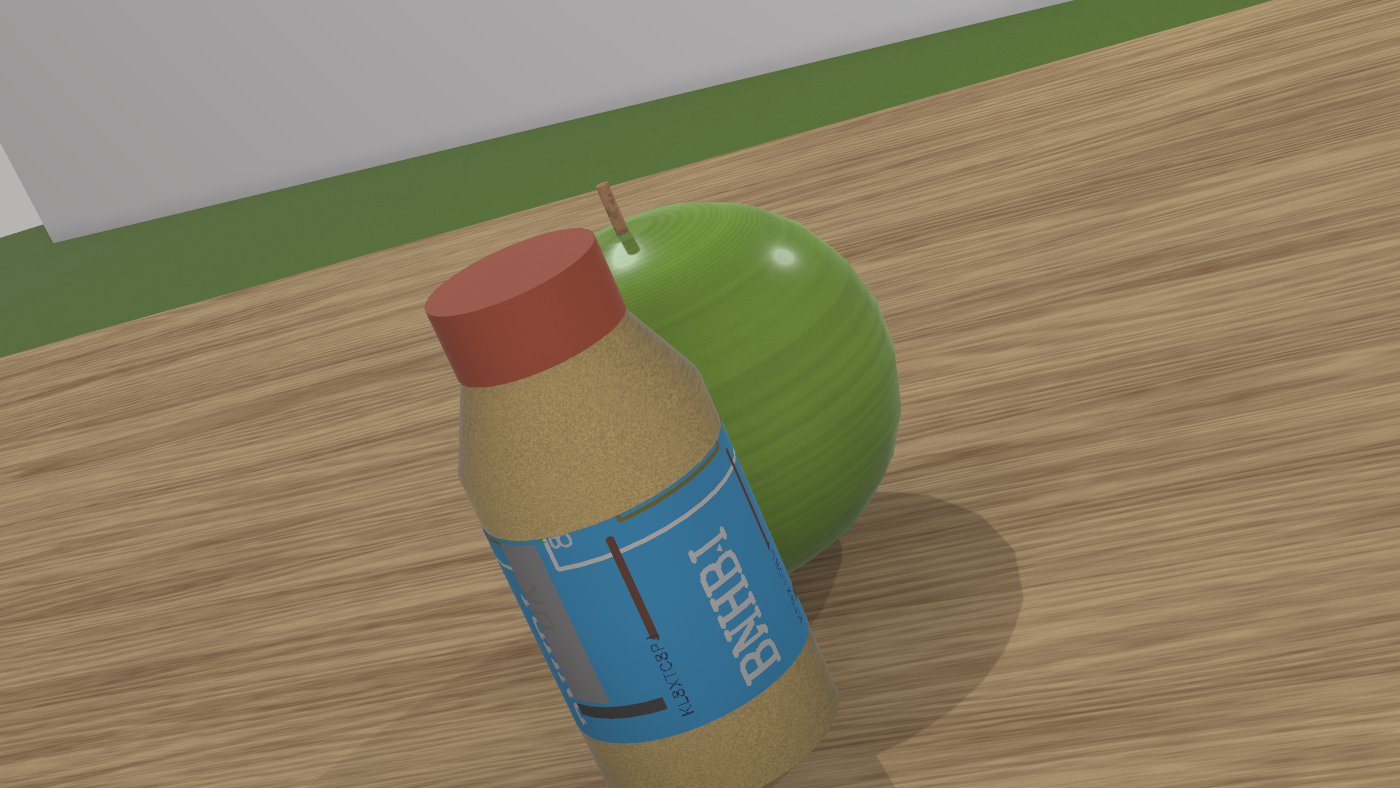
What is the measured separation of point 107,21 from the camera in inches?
224.16

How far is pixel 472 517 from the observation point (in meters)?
0.553

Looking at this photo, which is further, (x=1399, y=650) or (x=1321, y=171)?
(x=1321, y=171)

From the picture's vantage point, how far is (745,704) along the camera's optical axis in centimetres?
38.6

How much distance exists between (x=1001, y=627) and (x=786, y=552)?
0.155ft

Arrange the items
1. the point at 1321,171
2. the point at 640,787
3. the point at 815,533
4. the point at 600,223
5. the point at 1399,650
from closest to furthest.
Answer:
the point at 1399,650 < the point at 640,787 < the point at 815,533 < the point at 1321,171 < the point at 600,223

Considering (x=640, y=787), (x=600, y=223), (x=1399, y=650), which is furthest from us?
(x=600, y=223)

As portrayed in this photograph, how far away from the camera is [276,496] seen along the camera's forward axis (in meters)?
0.623

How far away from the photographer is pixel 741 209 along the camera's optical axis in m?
0.447

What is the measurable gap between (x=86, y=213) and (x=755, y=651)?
5946 mm

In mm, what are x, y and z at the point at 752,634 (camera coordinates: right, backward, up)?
(9, -385, -39)

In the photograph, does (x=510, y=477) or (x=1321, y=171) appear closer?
(x=510, y=477)

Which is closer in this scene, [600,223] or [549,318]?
[549,318]

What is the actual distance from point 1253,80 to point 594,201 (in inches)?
9.24

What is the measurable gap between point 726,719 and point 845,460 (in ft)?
0.216

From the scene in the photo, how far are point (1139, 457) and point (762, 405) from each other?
3.04 inches

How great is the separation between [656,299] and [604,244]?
0.96 inches

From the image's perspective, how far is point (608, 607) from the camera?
1.237 ft

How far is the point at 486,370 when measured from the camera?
37.1 centimetres

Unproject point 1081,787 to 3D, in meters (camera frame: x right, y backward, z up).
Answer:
(0.057, -0.353, -0.059)

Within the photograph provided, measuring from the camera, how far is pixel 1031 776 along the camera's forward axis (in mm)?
361

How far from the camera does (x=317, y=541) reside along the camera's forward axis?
58.0cm

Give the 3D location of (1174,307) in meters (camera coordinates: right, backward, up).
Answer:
(0.102, -0.503, 0.019)
